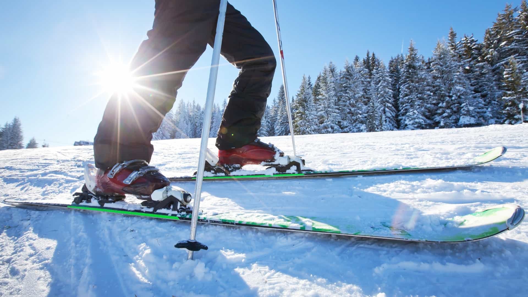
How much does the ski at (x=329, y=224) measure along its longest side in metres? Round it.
1.36 m

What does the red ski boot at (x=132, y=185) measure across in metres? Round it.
0.12 m

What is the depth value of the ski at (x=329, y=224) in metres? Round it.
0.79 m

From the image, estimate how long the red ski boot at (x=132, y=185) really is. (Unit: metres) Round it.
0.38 m

